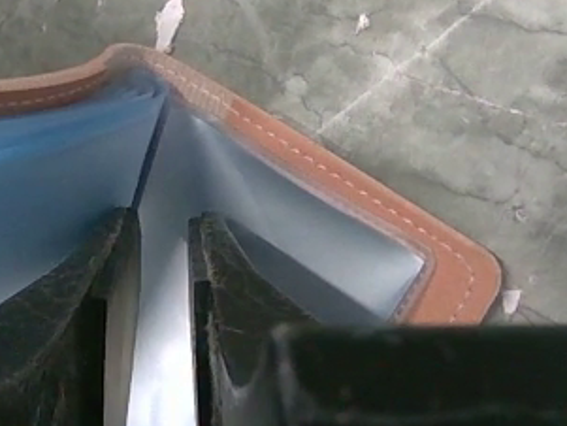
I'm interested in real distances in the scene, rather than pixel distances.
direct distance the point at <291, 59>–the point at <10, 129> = 5 cm
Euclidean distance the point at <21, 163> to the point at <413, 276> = 7 cm
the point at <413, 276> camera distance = 13 cm
